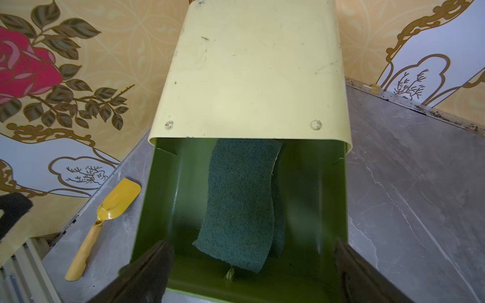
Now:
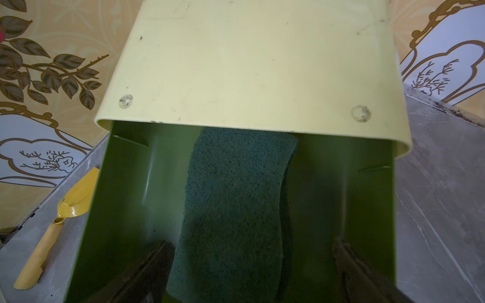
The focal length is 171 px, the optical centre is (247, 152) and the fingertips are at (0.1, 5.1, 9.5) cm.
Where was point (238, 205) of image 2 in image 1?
[244, 189]
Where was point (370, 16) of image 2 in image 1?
[324, 60]
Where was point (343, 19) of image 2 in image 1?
[306, 63]
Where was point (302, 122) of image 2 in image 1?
[280, 132]
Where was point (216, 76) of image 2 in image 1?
[225, 105]
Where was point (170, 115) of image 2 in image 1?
[198, 132]
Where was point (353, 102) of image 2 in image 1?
[311, 118]
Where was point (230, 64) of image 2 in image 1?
[234, 97]
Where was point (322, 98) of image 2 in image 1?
[292, 117]
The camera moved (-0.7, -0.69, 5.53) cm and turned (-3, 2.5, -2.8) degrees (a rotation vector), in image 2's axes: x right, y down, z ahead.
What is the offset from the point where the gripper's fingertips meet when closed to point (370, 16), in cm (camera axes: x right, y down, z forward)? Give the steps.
Match in image 1: (324, 60)
Lens distortion: small
Corrected for the turn = (324, 60) rotated by (3, -2.5, 2.8) degrees = (322, 54)
Parallax in x = 322 - 370 = -48 px
Pixels from centre = 322 - 247 = 75 px
Depth = (focal length · move right - pixels from centre · move ahead) / parallax = (171 · (-0.7) - 75 · 5.53) / (-48) = (-119.7 - 414.75) / (-48) = -534.45 / (-48) = 11.1 cm
Right of the camera ≈ 8.0 cm
Down from the camera ≈ -8.3 cm
From the fingertips = (right, down, depth) - fingertips = (8.0, -8.3, 11.1) - (0.1, 5.1, 9.5) = (7.9, -13.4, 1.6) cm
Between the fingers? no
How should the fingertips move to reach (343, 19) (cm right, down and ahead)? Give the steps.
Match in image 1: (306, 63)
Lens distortion: small
Corrected for the turn = (306, 63) rotated by (3, -2.5, 2.8) degrees = (304, 56)
Parallax in x = 304 - 343 = -39 px
Pixels from centre = 304 - 247 = 57 px
Depth = (focal length · move right - pixels from centre · move ahead) / parallax = (171 · (-0.7) - 57 · 5.53) / (-39) = (-119.7 - 315.21) / (-39) = -434.91 / (-39) = 11.2 cm
Right of the camera ≈ 6.3 cm
Down from the camera ≈ -8.2 cm
From the fingertips = (right, down, depth) - fingertips = (6.3, -8.2, 11.2) - (0.1, 5.1, 9.5) = (6.2, -13.3, 1.7) cm
Between the fingers? no
